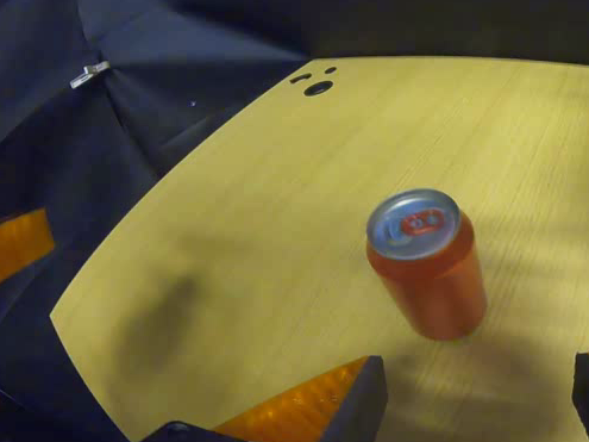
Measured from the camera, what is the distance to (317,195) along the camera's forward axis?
0.452 meters

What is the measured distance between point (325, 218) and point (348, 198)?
36 millimetres

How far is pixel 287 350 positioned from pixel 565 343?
0.743 ft

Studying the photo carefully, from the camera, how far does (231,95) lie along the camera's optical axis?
86.4 centimetres

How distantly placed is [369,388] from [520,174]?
0.300 metres

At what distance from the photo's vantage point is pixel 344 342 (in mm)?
300

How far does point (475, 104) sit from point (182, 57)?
0.650 m

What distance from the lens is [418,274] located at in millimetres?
190

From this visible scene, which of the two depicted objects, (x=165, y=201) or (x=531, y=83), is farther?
(x=165, y=201)

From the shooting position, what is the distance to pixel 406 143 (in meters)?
0.444

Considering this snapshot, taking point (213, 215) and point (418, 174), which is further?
point (213, 215)

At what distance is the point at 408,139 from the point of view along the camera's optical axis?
0.446m

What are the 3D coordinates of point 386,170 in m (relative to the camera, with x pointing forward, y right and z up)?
(0.423, 0.103, 0.064)

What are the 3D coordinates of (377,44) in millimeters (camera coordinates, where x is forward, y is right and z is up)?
(632, 125, 365)

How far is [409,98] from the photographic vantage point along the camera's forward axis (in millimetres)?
518

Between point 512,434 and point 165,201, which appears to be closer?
point 512,434

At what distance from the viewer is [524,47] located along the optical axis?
0.441 meters
